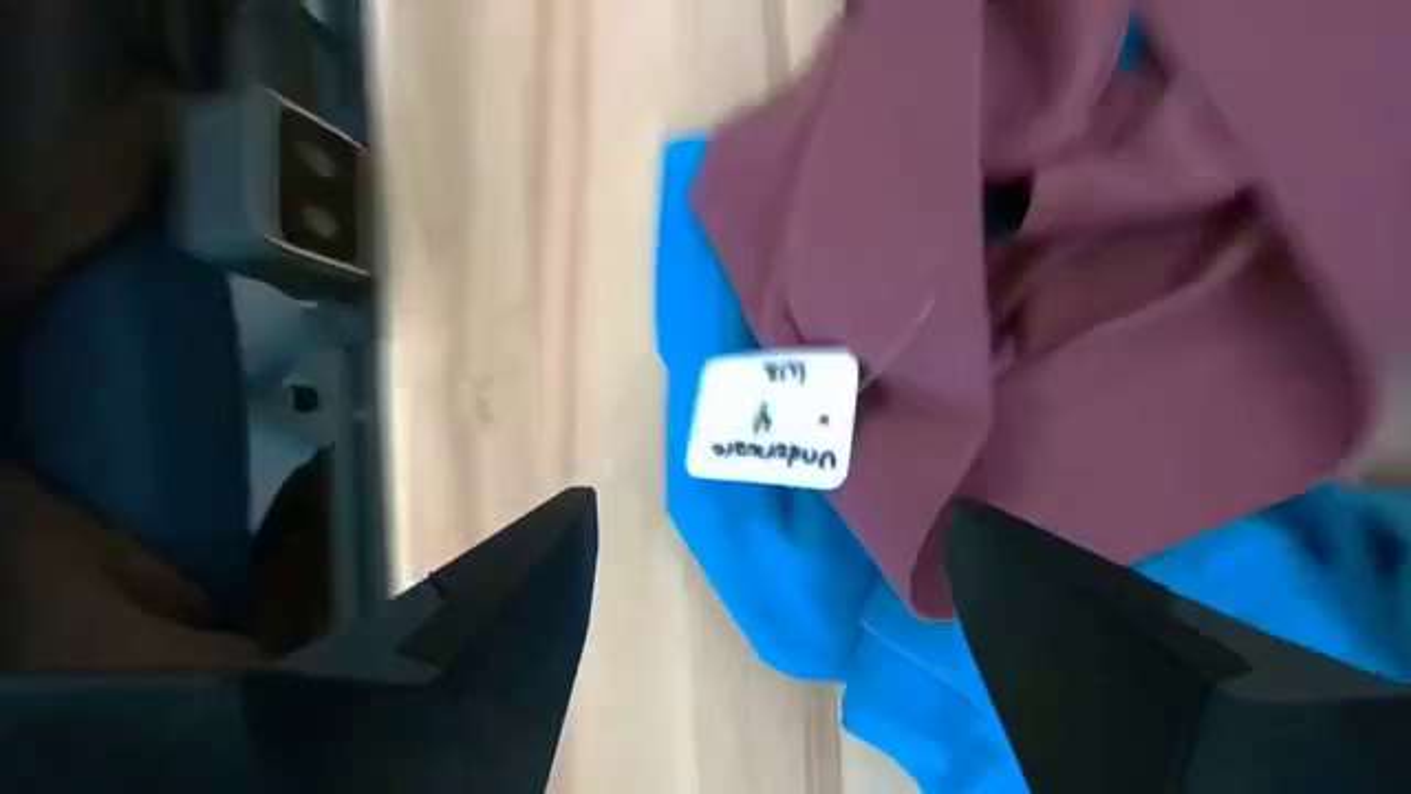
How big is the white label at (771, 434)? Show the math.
True size ≈ 3.5 cm
Opposite edges: (766, 483), (780, 349)
Size in the image = √((780 - 766)² + (483 - 349)²) = 135 px
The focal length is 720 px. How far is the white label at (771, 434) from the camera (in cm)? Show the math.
Depth = focal length × true size / size in the image = 720 × 3.5 / 135 = 18.7 cm
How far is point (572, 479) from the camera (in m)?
0.215
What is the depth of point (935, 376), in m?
0.160
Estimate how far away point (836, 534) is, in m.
0.197
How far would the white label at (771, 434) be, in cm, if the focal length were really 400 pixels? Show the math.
Depth = focal length × true size / size in the image = 400 × 3.5 / 135 = 10.4 cm
